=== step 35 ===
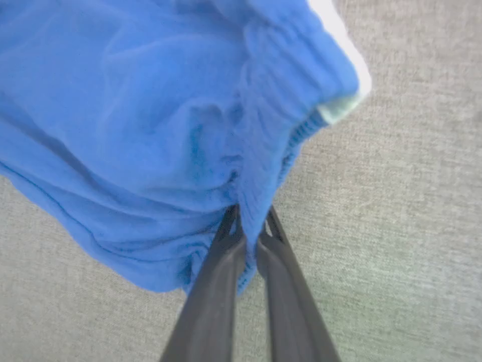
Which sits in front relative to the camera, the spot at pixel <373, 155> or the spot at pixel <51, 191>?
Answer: The spot at pixel <373, 155>
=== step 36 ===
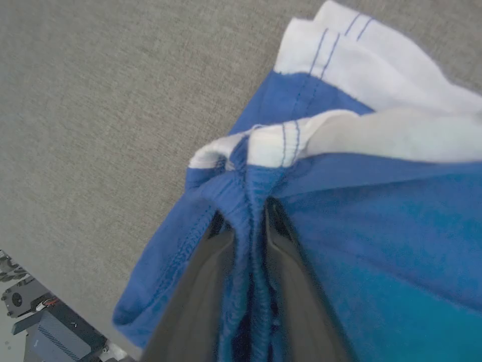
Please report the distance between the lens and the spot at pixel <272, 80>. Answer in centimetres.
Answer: ~10.2 centimeters
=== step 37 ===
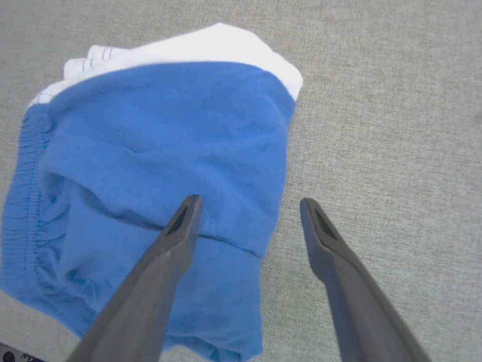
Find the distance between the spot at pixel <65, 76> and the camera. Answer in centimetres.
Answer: ~15.1 centimeters
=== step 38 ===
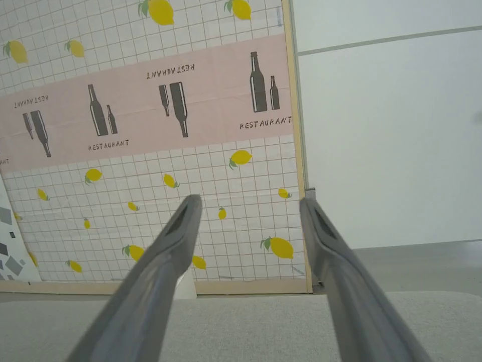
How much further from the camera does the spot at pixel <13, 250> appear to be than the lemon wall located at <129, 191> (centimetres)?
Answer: ~18.6 centimeters
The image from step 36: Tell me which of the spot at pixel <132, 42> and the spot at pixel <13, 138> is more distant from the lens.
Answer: The spot at pixel <13, 138>
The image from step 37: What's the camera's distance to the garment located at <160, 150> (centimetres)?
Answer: ~11.3 centimeters
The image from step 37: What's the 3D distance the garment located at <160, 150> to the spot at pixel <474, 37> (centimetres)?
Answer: ~19.8 centimeters
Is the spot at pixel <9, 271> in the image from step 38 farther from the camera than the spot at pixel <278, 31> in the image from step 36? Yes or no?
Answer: Yes
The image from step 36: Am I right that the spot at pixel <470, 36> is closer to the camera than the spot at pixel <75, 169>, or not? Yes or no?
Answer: Yes
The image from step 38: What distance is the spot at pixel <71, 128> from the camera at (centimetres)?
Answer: ~93.7 centimeters
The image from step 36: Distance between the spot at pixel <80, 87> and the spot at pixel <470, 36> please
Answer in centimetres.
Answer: ~18.1 centimeters
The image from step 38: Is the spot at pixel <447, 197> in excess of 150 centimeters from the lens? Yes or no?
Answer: No
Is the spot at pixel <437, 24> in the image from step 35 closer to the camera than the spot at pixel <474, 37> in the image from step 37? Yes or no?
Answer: Yes
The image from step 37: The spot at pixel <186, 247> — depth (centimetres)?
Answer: ~8.4 centimeters
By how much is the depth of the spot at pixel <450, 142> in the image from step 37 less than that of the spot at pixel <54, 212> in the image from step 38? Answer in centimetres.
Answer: 91.0 centimeters
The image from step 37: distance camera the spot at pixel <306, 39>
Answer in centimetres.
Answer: ~15.6 centimeters
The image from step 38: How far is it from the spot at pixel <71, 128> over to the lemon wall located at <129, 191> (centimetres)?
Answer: ~32.4 centimeters
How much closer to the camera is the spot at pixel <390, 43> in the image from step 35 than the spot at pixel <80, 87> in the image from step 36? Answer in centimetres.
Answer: 2.0 centimeters
